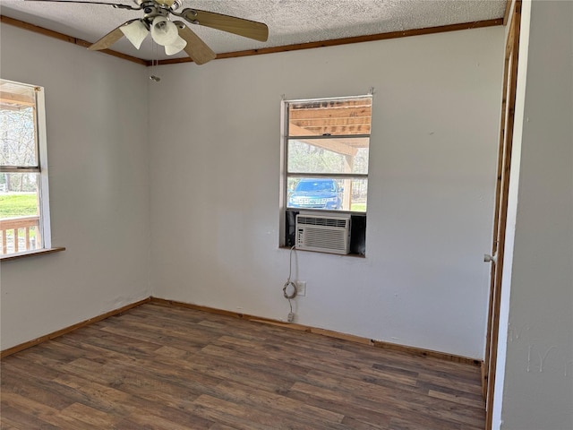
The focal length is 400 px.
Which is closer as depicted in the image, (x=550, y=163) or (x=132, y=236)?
(x=550, y=163)

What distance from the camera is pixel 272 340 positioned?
3.30 meters

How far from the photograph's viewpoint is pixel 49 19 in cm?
283

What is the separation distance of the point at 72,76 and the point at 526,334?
3.58 meters

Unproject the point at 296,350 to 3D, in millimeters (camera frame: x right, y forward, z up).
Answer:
(81, 3127, -1068)

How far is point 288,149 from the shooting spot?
3.53 m

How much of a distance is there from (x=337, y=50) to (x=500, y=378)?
2.60 m

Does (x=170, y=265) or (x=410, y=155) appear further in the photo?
(x=170, y=265)

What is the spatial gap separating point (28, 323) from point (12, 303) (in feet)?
0.71

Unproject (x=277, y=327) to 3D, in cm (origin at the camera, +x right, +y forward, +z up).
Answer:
(-8, 358, -101)

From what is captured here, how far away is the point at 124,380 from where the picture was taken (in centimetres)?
264

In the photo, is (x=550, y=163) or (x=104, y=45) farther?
(x=104, y=45)

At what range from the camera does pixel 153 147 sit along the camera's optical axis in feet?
13.2

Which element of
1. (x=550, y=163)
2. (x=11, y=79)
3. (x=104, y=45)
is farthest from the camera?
(x=11, y=79)

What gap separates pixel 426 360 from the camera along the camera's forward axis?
300 cm

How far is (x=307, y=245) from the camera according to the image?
3.47 metres

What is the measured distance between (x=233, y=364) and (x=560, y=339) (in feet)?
7.09

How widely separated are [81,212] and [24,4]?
1598mm

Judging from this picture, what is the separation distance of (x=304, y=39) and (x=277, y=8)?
0.66 metres

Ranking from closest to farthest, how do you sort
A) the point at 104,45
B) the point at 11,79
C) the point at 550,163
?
the point at 550,163 < the point at 104,45 < the point at 11,79

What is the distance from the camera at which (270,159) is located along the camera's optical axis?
351 centimetres

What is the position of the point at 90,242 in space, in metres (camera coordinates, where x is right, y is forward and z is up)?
(-1.75, 3.55, -0.24)

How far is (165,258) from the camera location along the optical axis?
411 cm
